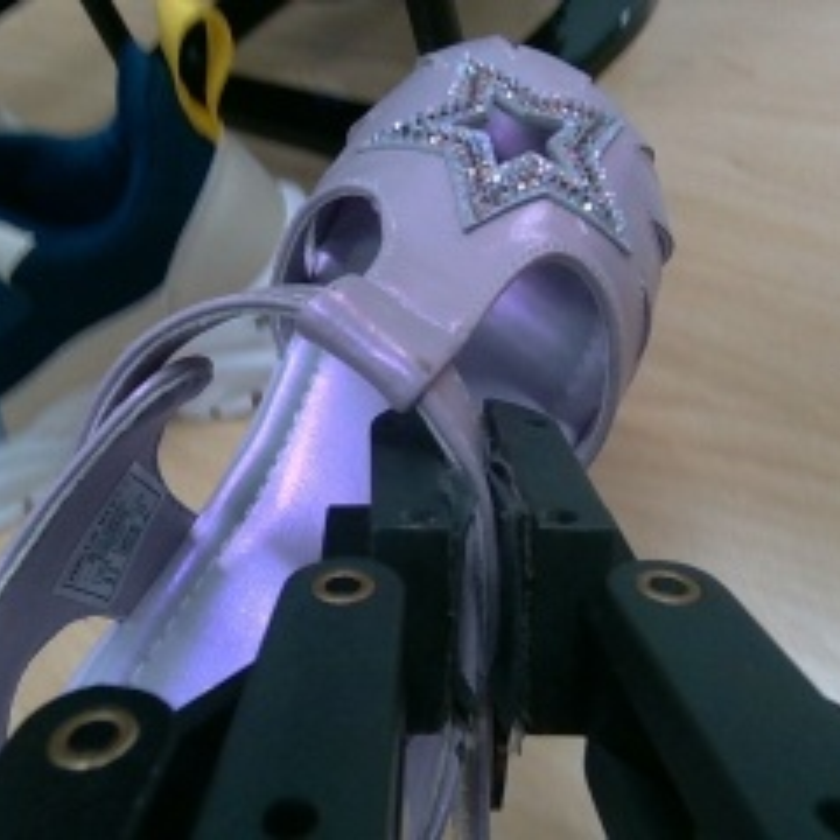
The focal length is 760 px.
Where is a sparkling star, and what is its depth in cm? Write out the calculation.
Pixel: (523, 138)
Opposite edges: (405, 119), (614, 199)
Size in pixels = √((614 - 405)² + (199 - 119)²) = 224 px
Real size ≈ 4.4 cm
Distance = focal length × real size / size in pixels = 760 × 4.4 / 224 = 14.9 cm
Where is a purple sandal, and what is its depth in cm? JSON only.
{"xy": [474, 246], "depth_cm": 11.6}
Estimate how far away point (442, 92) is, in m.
0.156
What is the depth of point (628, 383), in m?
0.150
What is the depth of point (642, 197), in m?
0.157
